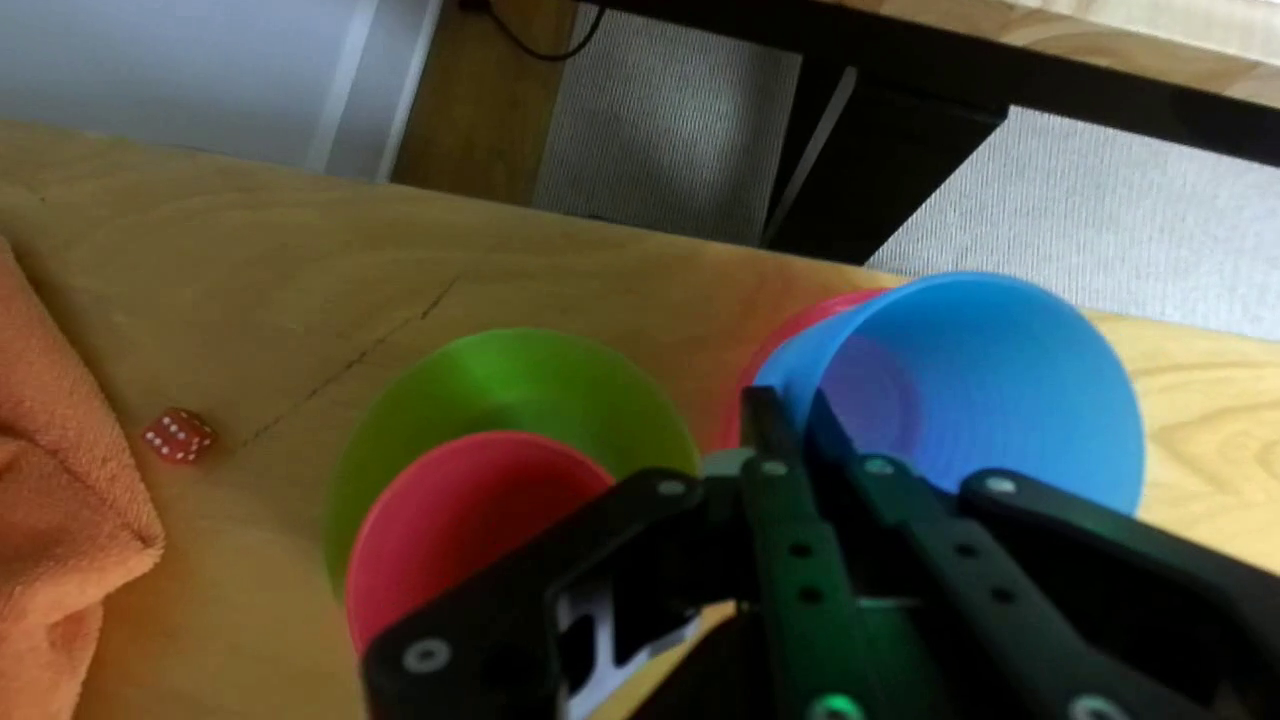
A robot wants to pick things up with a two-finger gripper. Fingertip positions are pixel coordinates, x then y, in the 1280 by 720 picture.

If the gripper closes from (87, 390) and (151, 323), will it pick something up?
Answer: No

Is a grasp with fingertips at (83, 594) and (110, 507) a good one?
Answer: No

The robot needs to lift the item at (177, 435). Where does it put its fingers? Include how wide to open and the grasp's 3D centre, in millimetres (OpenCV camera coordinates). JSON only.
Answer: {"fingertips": [[154, 402], [220, 473]], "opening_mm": 38, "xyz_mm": [-171, 28, 274]}

